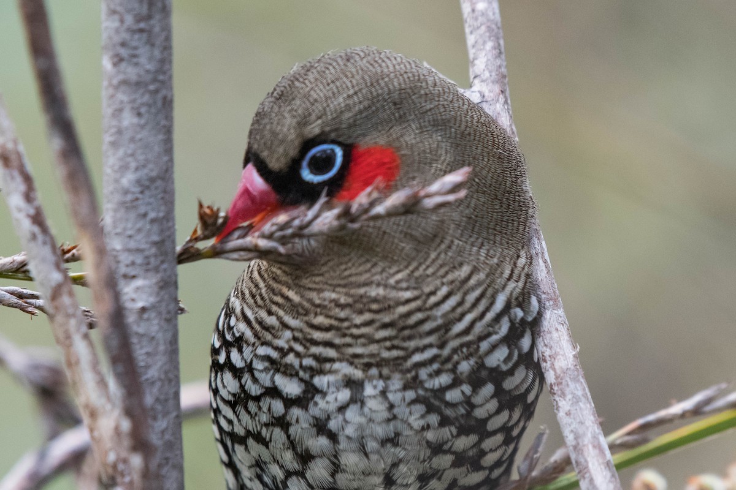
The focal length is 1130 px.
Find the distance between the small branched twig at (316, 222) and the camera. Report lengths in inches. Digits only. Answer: 3.7
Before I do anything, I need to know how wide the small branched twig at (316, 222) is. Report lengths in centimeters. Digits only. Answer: 0.4
